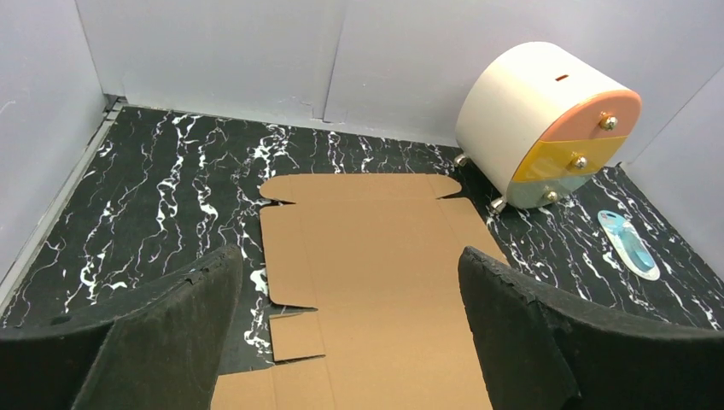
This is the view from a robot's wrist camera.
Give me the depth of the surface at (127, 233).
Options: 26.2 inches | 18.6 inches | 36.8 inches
18.6 inches
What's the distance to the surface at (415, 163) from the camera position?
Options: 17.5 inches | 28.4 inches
28.4 inches
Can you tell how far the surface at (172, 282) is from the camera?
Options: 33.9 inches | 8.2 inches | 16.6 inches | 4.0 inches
4.0 inches
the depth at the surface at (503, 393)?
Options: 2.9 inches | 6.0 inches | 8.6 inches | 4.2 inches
4.2 inches
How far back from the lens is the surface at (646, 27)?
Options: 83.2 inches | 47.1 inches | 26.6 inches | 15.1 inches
26.6 inches
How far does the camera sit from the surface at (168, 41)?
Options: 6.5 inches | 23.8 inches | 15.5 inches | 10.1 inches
23.8 inches
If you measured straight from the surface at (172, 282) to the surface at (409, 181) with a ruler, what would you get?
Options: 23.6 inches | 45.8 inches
23.6 inches
